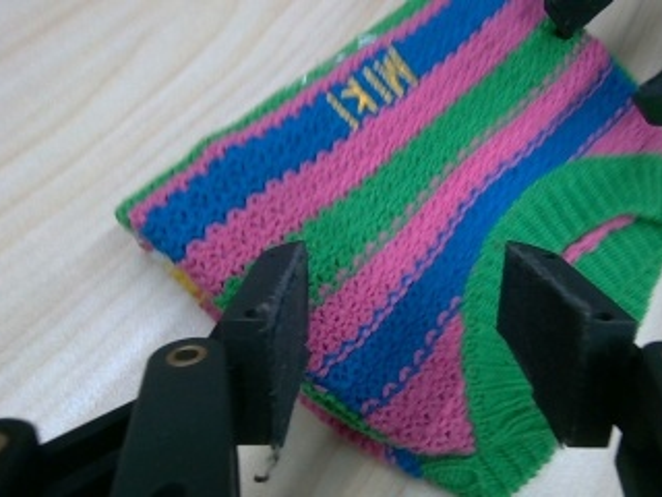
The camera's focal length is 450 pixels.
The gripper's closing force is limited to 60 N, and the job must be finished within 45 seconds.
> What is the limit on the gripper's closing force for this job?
60 N
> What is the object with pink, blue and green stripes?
A striped knitted item
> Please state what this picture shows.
The picture shows a colourful striped knitted item with yellow lettering lying on a light wood-grain surface, with black gripper parts in the foreground.
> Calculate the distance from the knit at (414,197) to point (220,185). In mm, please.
~57 millimeters
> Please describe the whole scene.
A knitted item with pink, blue and green stripes and a ribbed green edge lies on a pale wood-grain surface. Yellow letters are stitched on one of its blue stripes. Black gripper parts extend into view from the edges of the picture.
